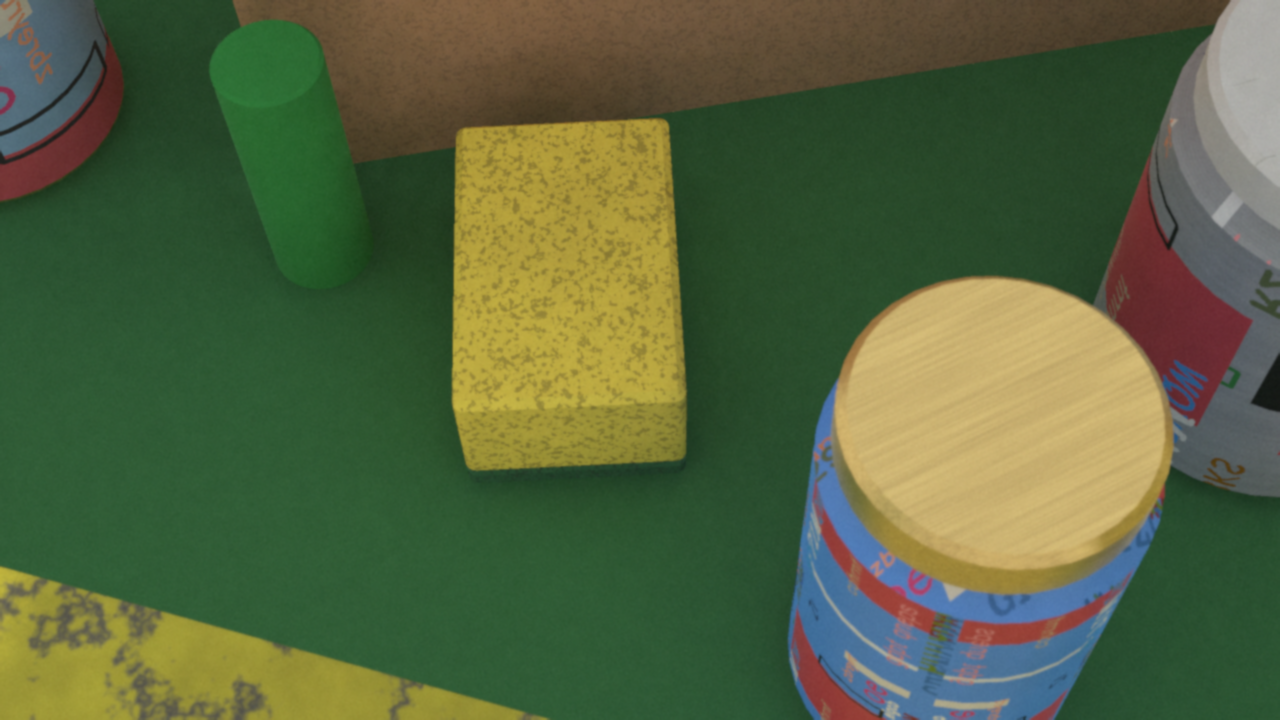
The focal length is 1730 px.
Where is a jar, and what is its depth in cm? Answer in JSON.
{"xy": [974, 505], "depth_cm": 30.5}
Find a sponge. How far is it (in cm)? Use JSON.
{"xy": [567, 302], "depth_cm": 42.6}
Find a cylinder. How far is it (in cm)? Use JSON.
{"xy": [293, 151], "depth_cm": 42.5}
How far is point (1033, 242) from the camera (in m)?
0.481
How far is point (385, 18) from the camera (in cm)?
45.3
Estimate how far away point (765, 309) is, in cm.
47.2
